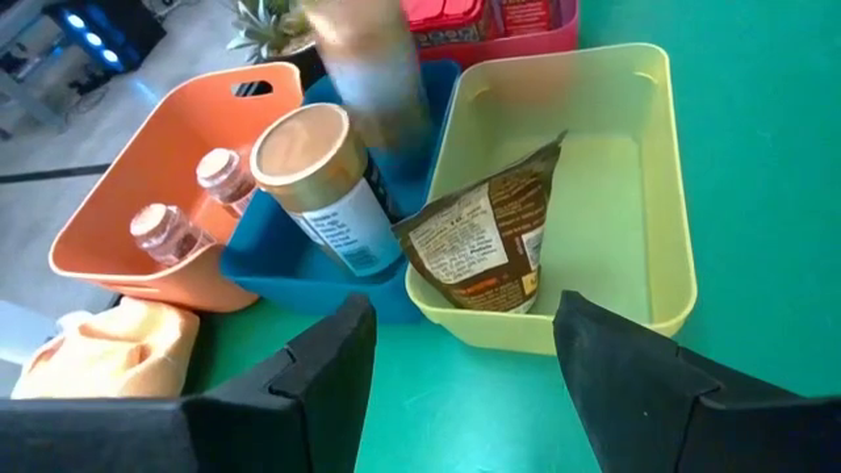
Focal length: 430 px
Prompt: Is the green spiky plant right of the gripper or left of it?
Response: left

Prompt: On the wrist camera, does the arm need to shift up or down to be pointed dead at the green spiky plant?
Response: up

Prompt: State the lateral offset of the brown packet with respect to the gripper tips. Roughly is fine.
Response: right: 2 cm

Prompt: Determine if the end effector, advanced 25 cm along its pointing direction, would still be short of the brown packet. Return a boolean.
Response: false

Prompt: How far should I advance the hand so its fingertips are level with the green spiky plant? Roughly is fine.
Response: ~35 cm

